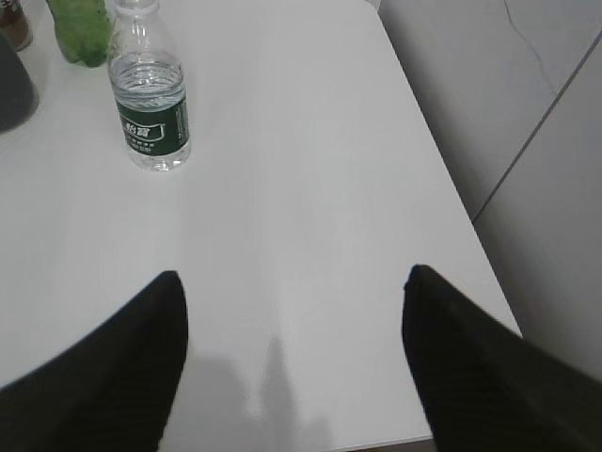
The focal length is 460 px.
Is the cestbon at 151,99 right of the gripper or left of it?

left

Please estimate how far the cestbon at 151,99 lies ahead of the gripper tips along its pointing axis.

296 millimetres

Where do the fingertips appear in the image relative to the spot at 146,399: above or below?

above

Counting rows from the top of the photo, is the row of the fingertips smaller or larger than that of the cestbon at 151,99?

larger

